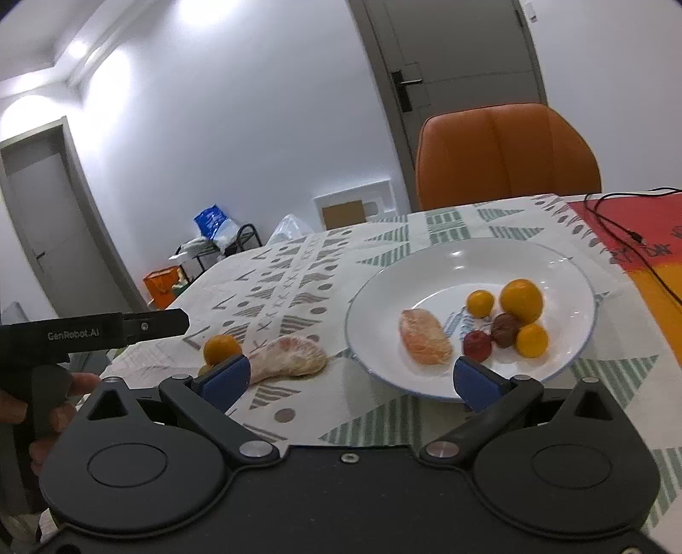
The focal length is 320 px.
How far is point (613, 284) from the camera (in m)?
0.215
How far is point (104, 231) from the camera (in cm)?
206.0
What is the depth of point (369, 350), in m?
0.238
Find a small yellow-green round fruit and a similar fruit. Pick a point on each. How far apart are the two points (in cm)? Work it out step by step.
Small yellow-green round fruit: pixel (479, 302), depth ≈ 25.5 cm
Similar fruit: pixel (522, 301), depth ≈ 21.8 cm
Offset in the image plane ≈ 2.2 cm
Depth offset = 25.5 − 21.8 = 3.7 cm
Straight-line distance = √(offset in the image plane² + depth offset²) = √(2.2² + 3.7²) = 4.3 cm
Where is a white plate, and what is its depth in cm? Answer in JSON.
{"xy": [434, 279], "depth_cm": 31.3}
